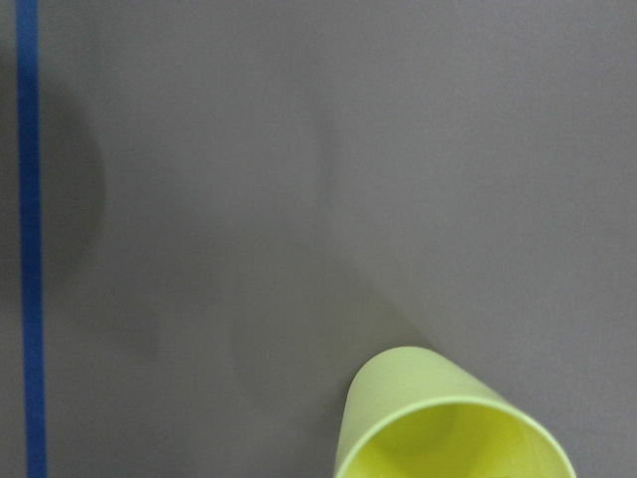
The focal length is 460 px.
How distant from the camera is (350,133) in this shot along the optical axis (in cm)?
20.9

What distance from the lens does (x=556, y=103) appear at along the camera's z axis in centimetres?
20.6

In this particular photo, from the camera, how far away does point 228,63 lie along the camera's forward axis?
207mm

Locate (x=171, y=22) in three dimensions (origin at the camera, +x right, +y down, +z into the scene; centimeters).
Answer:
(-6.6, -9.8, 20.6)

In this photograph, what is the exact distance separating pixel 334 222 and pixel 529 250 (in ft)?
0.293

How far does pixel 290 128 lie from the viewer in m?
0.209

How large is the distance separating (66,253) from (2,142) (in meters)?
0.058

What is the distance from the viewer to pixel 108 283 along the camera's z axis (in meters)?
0.216

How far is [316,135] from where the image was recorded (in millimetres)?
209

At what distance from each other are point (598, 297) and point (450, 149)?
9.6cm

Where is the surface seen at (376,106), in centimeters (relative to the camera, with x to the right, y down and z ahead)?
(2.6, -6.1, 20.7)

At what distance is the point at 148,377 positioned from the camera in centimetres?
21.9

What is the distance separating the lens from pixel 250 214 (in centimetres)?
21.2

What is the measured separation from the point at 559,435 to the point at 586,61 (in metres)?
0.172

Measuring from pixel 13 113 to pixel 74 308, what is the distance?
9.3cm

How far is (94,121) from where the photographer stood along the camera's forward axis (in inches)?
8.27

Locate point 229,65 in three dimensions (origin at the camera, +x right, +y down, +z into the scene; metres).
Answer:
(-0.040, -0.079, 0.207)

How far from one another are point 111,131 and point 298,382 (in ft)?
0.471
